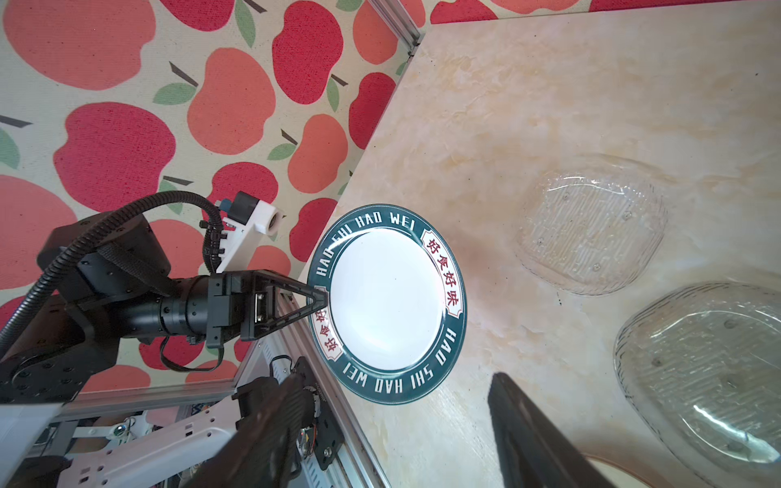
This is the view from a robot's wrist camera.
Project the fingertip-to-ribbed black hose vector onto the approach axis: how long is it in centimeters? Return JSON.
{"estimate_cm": 13.0}
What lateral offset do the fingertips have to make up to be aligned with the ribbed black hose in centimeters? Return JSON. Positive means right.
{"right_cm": -24.6}
